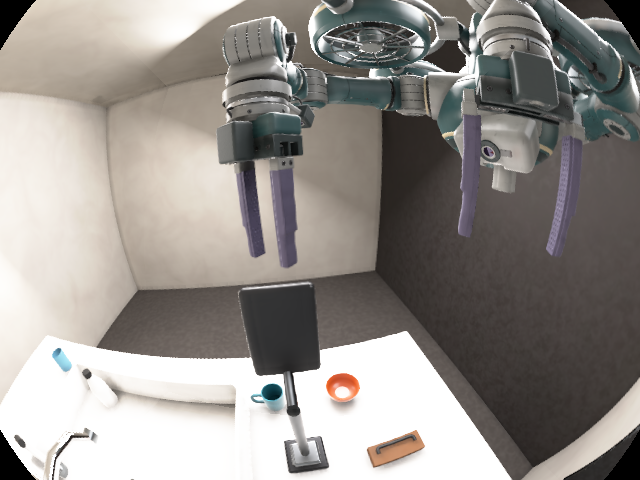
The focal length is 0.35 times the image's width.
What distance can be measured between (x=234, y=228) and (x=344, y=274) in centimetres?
154.6

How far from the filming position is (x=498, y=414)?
86.2 centimetres

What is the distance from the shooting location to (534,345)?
29.53 inches

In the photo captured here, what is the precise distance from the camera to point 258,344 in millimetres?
325

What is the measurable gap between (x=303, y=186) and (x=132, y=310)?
8.767 ft

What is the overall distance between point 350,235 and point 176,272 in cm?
233.9

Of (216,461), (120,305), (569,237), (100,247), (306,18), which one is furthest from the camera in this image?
(120,305)

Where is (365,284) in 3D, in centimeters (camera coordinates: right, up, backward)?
(57.2, -56.0, -274.5)

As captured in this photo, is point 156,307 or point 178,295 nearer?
point 156,307

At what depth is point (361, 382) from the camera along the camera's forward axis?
0.598 meters

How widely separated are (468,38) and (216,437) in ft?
3.514

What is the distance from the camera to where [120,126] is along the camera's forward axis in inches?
67.00

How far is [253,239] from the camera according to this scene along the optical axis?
0.247 metres

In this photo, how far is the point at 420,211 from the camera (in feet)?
6.290

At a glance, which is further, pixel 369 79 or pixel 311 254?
pixel 311 254

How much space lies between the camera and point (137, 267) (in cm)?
235.2

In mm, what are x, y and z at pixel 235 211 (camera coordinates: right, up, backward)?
(-964, 325, -2421)

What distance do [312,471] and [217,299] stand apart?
7.962 feet

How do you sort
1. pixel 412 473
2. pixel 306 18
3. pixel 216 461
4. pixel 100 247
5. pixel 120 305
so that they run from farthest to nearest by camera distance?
pixel 120 305, pixel 100 247, pixel 306 18, pixel 216 461, pixel 412 473

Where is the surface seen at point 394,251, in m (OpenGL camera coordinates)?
(0.858, -0.132, -2.483)

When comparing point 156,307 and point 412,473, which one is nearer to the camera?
point 412,473

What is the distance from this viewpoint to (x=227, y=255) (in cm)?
258.0

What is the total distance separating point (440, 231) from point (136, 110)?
3484mm
